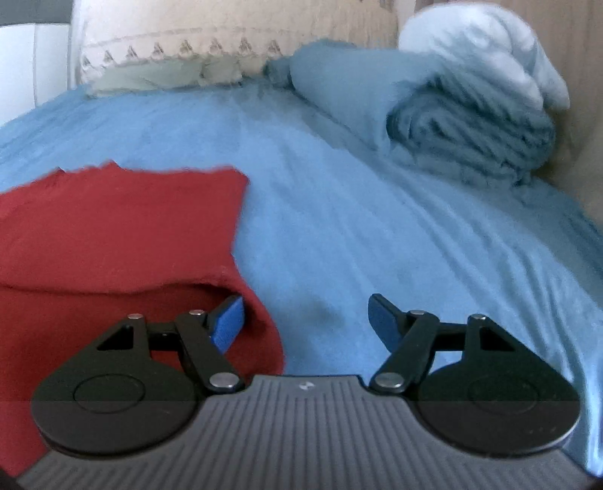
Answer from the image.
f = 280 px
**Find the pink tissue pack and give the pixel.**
The camera can't see the pink tissue pack from here.

**distance from the pale blue cloth located at (486, 45) to point (530, 218)? I need it in centimeters. Answer in a sentence.**
Going straight from the pale blue cloth located at (486, 45) to point (530, 218) covers 31.7 cm.

